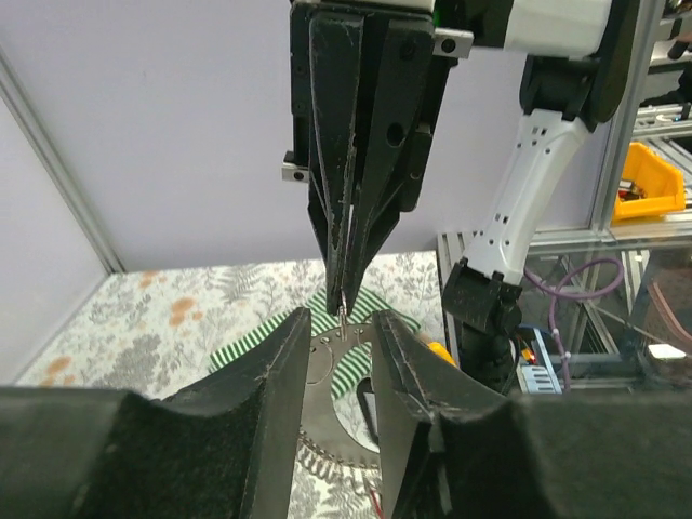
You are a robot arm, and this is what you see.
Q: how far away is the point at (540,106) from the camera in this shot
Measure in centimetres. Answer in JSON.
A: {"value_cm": 46.4}
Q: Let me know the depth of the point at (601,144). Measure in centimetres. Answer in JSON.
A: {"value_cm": 70.2}
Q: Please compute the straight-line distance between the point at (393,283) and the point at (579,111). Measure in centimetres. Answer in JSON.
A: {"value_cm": 40.0}
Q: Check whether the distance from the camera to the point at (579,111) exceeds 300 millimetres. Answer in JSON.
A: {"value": true}
